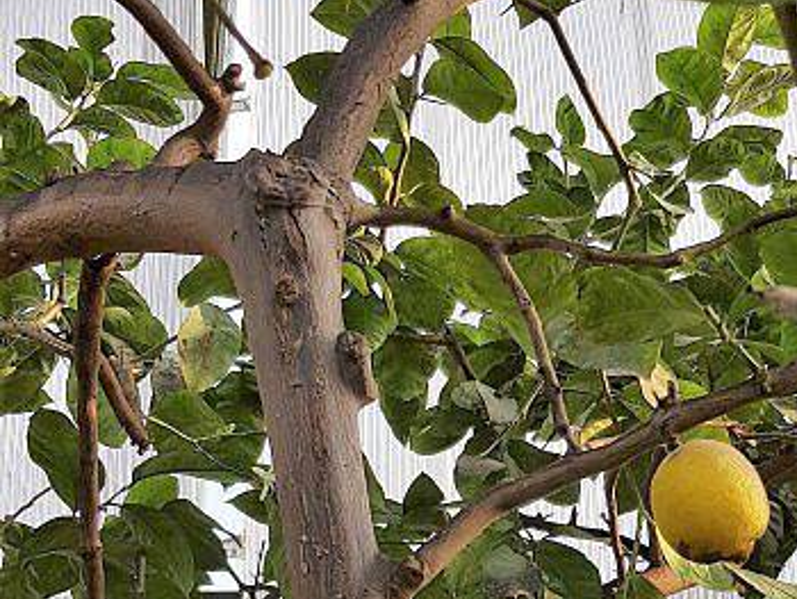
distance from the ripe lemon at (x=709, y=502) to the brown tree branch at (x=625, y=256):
0.31 metres
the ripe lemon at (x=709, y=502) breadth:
0.07 metres
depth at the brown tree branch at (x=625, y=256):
1.68 metres
